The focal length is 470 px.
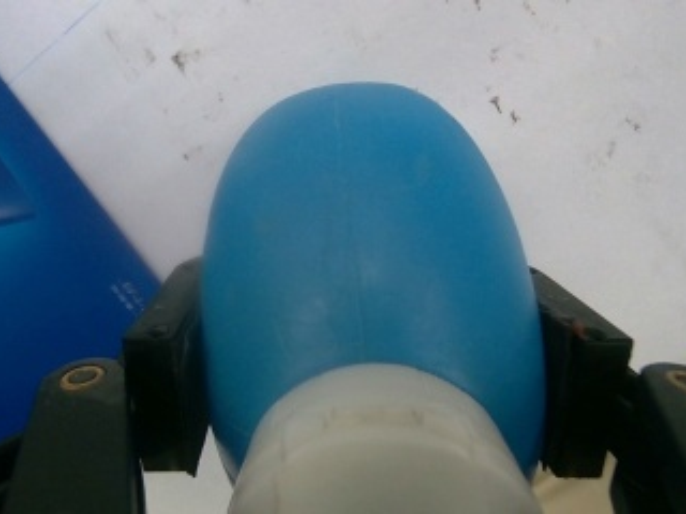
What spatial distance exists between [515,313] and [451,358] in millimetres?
16

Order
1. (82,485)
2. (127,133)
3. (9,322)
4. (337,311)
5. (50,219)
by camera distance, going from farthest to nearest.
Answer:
(127,133) → (50,219) → (9,322) → (337,311) → (82,485)

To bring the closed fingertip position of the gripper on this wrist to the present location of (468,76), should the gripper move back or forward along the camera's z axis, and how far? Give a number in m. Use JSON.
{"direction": "forward", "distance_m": 0.093}

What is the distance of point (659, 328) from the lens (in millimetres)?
243

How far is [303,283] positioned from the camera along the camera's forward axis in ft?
0.242

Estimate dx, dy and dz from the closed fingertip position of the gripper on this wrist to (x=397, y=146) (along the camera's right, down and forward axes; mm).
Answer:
(9, -27, -29)

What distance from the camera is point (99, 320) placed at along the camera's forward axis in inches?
7.06

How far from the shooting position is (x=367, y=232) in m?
0.076

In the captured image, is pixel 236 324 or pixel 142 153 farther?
pixel 142 153

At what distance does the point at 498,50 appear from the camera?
0.204 m

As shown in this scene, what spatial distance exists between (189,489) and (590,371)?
0.854ft

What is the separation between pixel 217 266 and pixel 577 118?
19.3 centimetres

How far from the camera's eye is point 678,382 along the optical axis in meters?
0.070

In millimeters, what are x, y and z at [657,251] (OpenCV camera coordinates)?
(149, -3, 232)

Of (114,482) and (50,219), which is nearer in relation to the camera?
(114,482)

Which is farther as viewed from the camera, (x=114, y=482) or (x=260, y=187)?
(x=260, y=187)

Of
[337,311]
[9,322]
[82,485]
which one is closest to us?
[82,485]

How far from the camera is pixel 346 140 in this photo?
0.276ft

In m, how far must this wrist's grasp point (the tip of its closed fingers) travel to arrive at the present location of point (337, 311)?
0.042

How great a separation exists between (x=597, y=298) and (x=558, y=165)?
0.070 metres

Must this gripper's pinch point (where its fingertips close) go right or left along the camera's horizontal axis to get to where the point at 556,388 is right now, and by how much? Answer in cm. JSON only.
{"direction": "right", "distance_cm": 3.5}

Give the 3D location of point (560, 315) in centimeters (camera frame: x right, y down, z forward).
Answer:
(3.7, 1.0, 8.3)

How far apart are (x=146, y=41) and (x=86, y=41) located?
0.093 ft

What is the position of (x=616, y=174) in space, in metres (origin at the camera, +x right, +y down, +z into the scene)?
(0.124, -0.038, 0.221)

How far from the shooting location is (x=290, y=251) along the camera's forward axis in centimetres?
7.6

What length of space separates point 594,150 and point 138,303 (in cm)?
21.9

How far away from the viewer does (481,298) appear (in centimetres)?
7.7
